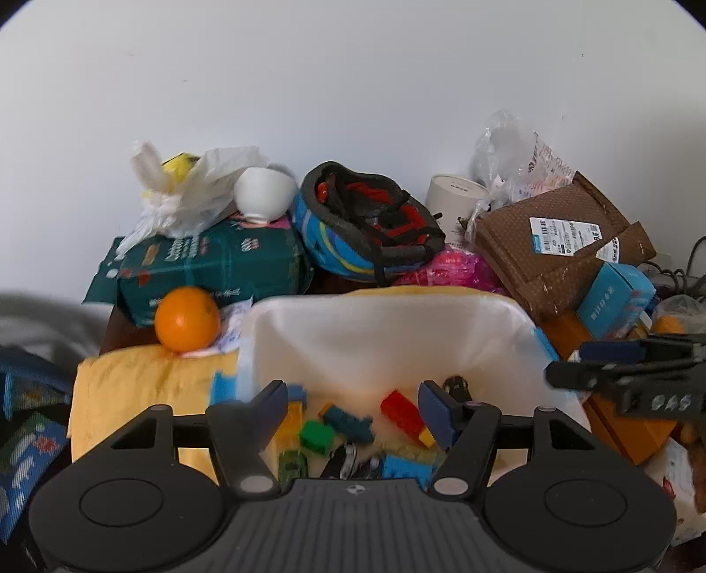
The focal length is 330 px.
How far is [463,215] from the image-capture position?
530 mm

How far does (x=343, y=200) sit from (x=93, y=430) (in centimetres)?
50.0

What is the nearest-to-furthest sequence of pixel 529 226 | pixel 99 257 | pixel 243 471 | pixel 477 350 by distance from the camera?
pixel 243 471 < pixel 477 350 < pixel 529 226 < pixel 99 257

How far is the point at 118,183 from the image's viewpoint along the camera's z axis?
42.5 centimetres

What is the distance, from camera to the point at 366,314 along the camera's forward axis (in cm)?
29.2

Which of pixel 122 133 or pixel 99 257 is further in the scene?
pixel 99 257

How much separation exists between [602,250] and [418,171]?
362 mm

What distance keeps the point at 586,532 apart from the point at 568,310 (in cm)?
44.0

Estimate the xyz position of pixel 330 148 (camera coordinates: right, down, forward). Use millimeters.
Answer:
(-36, -274, 505)

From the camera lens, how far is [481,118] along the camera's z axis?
1.696ft

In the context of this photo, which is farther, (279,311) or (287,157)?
(287,157)

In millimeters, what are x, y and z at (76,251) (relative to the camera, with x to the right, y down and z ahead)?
(-541, -116, 468)

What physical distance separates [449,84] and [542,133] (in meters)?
0.269

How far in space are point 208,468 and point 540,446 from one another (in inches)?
11.44

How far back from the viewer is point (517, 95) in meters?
0.489

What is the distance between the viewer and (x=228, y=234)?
1.449 feet

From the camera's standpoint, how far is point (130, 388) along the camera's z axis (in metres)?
0.297

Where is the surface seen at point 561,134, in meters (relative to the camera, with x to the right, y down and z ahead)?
(0.487, -0.411, 0.564)

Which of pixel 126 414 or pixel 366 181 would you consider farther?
pixel 366 181

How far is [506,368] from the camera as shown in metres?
0.318

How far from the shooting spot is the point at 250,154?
1.329 ft

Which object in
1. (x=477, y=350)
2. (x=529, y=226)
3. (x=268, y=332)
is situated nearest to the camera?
(x=268, y=332)

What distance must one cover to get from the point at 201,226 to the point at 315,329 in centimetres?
27.8
